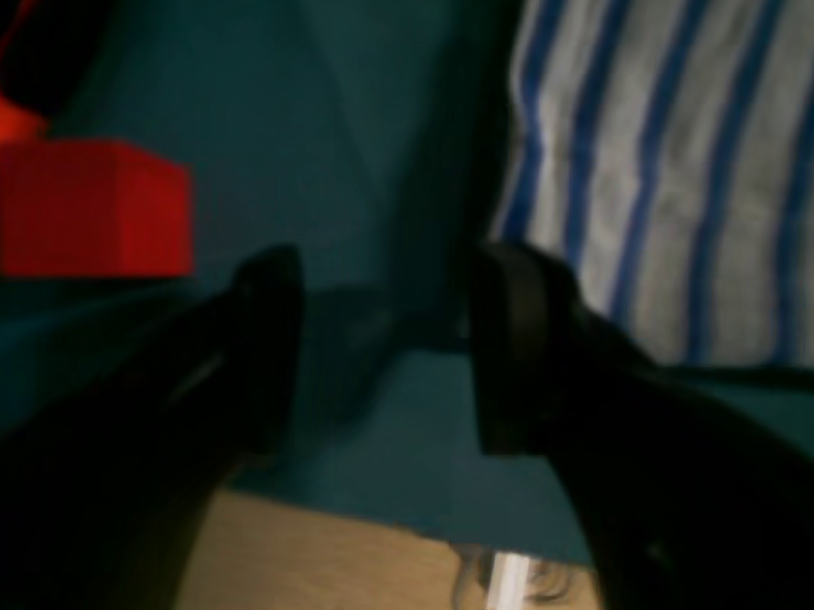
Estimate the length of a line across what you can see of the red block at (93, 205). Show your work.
Real size ≈ 3.1 cm
Endpoints: (93, 140), (93, 277)
Size in the image = 277 - 140 = 137 px
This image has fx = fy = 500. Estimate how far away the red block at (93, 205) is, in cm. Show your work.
Depth = focal length × real size / size in the image = 500 × 3.1 / 137 = 11.3 cm
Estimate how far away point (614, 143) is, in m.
0.123
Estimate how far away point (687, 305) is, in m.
0.124
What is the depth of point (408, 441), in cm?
14.1
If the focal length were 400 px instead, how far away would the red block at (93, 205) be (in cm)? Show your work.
Depth = focal length × real size / size in the image = 400 × 3.1 / 137 = 9.1 cm
